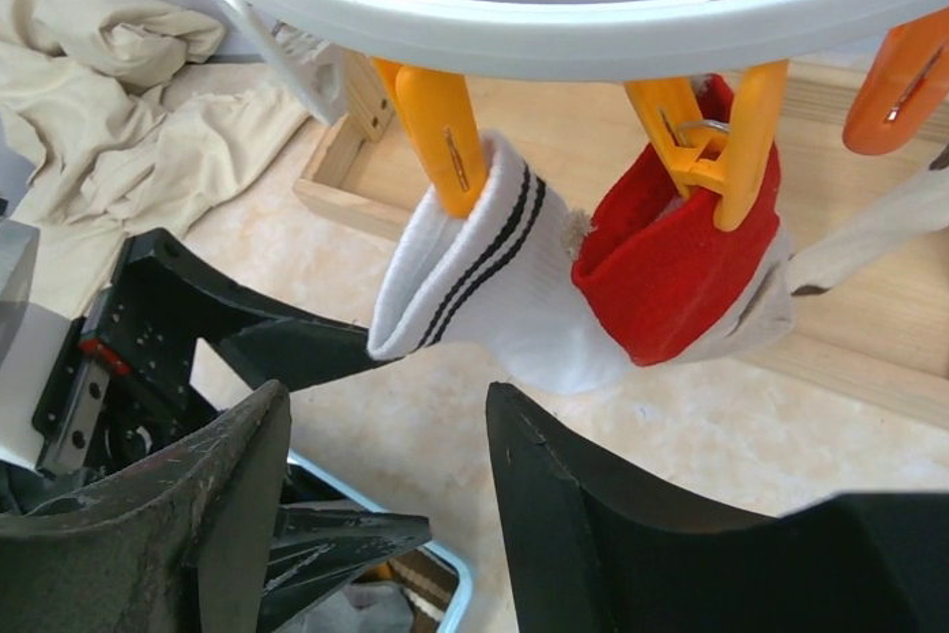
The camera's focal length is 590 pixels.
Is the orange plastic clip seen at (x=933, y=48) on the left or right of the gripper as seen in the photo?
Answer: Confirmed: right.
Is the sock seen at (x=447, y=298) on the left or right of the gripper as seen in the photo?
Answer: Confirmed: right.
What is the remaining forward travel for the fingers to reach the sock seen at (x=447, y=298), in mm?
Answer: About 37 millimetres.
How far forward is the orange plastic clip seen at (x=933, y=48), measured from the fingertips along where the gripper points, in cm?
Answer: Close to 4.3 centimetres.
